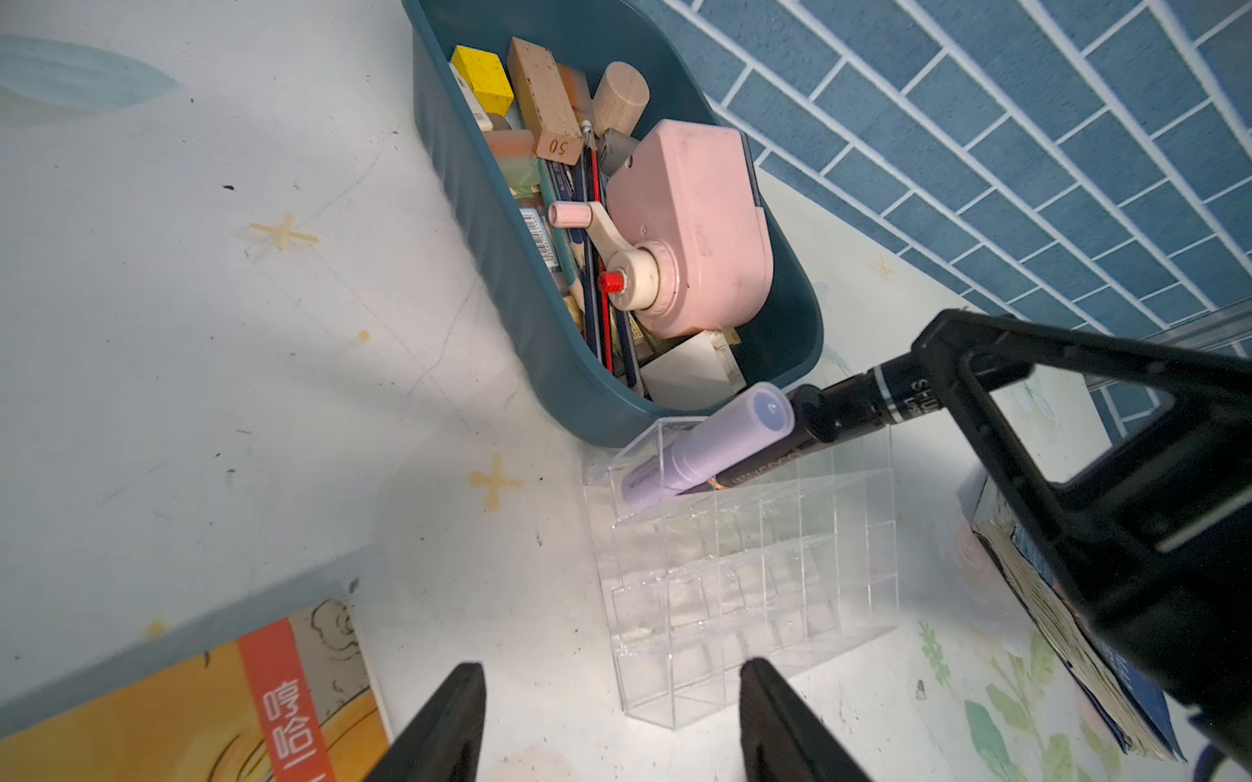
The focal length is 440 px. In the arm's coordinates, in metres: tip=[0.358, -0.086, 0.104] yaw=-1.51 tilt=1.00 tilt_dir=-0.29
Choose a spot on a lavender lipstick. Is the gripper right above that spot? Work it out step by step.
Lavender lipstick: at (704, 449)
Spot straight below the gripper: (500, 656)
Gap right in the picture ≈ 0.048 m
Gap up in the picture ≈ 0.061 m
Picture right, in the arm's axes = (cos(yaw), sin(yaw)) = (cos(-1.51), sin(-1.51)) = (0.061, -0.998)
Picture up, in the arm's axes = (-sin(yaw), cos(yaw)) = (0.998, 0.061)
Move = gap right · picture right + gap up · picture up = 0.048 · (0.061, -0.998) + 0.061 · (0.998, 0.061) = (0.064, -0.044) m
Goal = tip + move = (0.358, -0.086) + (0.064, -0.044) = (0.422, -0.130) m
Distance to move = √(0.064² + (-0.044)²) = 0.078 m
Lined up (within 0.02 m)? 0.078 ≥ 0.02, so no
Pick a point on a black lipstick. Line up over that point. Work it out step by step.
Black lipstick: at (778, 448)
Spot straight below the gripper: (500, 656)
Gap right in the picture ≈ 0.067 m
Gap up in the picture ≈ 0.060 m
Picture right, in the arm's axes = (cos(yaw), sin(yaw)) = (cos(-1.51), sin(-1.51)) = (0.061, -0.998)
Picture up, in the arm's axes = (-sin(yaw), cos(yaw)) = (0.998, 0.061)
Move = gap right · picture right + gap up · picture up = 0.067 · (0.061, -0.998) + 0.060 · (0.998, 0.061) = (0.064, -0.063) m
Goal = tip + move = (0.358, -0.086) + (0.064, -0.063) = (0.422, -0.149) m
Distance to move = √(0.064² + (-0.063)²) = 0.090 m
Lined up already (within 0.02 m)? 0.090 ≥ 0.02, so no
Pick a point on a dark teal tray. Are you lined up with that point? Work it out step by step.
Dark teal tray: at (487, 258)
Spot straight below the gripper: (500, 656)
Gap right in the picture ≈ -0.029 m
Gap up in the picture ≈ 0.154 m
Picture right, in the arm's axes = (cos(yaw), sin(yaw)) = (cos(-1.51), sin(-1.51)) = (0.061, -0.998)
Picture up, in the arm's axes = (-sin(yaw), cos(yaw)) = (0.998, 0.061)
Move = gap right · picture right + gap up · picture up = -0.029 · (0.061, -0.998) + 0.154 · (0.998, 0.061) = (0.152, 0.038) m
Goal = tip + move = (0.358, -0.086) + (0.152, 0.038) = (0.510, -0.048) m
Distance to move = √(0.152² + 0.038²) = 0.157 m
Lined up (within 0.02 m)? 0.157 ≥ 0.02, so no
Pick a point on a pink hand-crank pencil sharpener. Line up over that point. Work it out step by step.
Pink hand-crank pencil sharpener: at (690, 224)
Spot straight below the gripper: (500, 656)
Gap right in the picture ≈ 0.048 m
Gap up in the picture ≈ 0.160 m
Picture right, in the arm's axes = (cos(yaw), sin(yaw)) = (cos(-1.51), sin(-1.51)) = (0.061, -0.998)
Picture up, in the arm's axes = (-sin(yaw), cos(yaw)) = (0.998, 0.061)
Move = gap right · picture right + gap up · picture up = 0.048 · (0.061, -0.998) + 0.160 · (0.998, 0.061) = (0.163, -0.038) m
Goal = tip + move = (0.358, -0.086) + (0.163, -0.038) = (0.521, -0.124) m
Distance to move = √(0.163² + (-0.038)²) = 0.167 m
Lined up already (within 0.02 m)? 0.167 ≥ 0.02, so no
